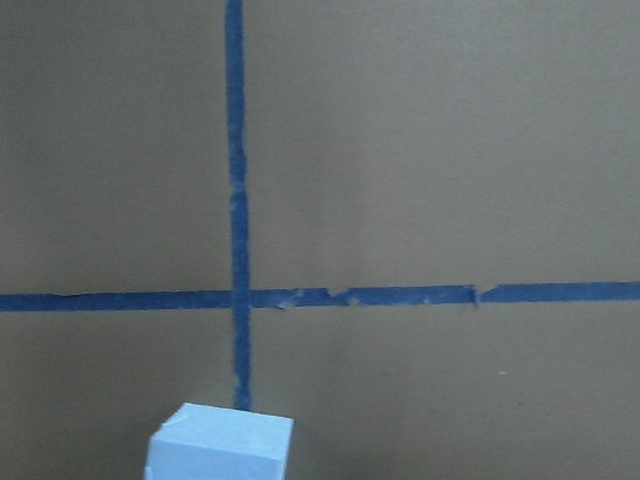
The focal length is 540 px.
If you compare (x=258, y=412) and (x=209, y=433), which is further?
(x=258, y=412)

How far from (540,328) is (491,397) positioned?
0.139 ft

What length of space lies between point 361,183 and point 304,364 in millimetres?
96

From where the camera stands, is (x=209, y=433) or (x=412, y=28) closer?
(x=209, y=433)

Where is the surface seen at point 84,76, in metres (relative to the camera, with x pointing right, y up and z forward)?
(-0.121, 0.084, 0.276)

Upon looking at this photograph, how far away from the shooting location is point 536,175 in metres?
0.270

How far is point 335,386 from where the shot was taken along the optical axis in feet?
0.898

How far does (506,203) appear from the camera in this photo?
0.886 feet

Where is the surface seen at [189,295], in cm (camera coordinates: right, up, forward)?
(-6.7, -2.9, 27.6)

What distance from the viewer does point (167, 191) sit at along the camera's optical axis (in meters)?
0.274

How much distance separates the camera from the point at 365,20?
0.273 m

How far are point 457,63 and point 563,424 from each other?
0.616ft

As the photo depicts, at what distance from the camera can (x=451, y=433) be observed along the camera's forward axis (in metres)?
0.271

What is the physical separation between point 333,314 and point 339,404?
0.149 ft

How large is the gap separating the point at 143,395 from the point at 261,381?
6.1cm

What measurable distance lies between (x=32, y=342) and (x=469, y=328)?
8.80 inches

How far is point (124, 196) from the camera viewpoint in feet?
0.900

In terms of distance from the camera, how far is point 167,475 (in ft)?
0.738

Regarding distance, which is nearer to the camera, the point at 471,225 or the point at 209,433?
the point at 209,433

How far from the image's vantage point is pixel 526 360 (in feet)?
0.890

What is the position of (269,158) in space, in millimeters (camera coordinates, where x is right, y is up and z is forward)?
(-26, 41, 274)
